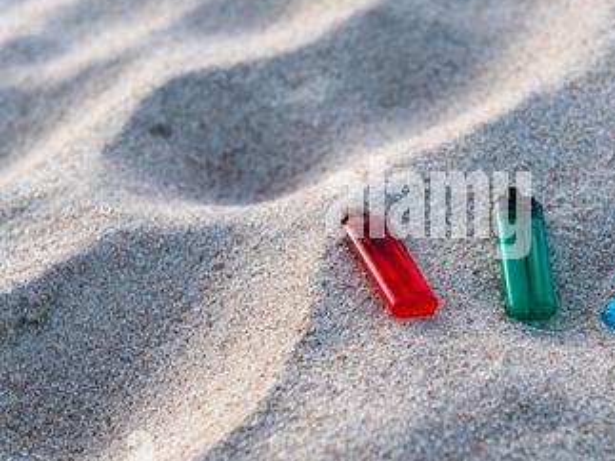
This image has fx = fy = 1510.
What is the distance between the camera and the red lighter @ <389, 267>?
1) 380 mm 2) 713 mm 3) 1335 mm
2
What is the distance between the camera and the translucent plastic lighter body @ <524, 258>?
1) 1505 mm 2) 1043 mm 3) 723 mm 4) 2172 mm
3
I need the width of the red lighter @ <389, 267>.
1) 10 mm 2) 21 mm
2
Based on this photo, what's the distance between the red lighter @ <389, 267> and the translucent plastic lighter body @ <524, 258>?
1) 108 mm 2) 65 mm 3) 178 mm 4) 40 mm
2
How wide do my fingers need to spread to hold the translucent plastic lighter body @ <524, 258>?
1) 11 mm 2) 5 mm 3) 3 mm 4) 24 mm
4
